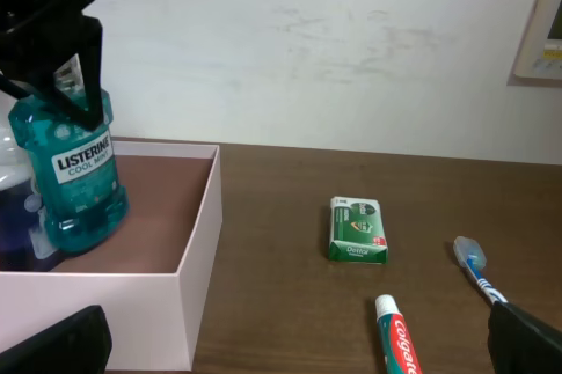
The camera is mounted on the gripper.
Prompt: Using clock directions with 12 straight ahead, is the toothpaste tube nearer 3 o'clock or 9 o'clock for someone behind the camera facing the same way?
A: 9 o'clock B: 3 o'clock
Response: B

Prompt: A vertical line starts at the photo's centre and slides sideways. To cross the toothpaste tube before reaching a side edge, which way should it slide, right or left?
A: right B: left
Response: A

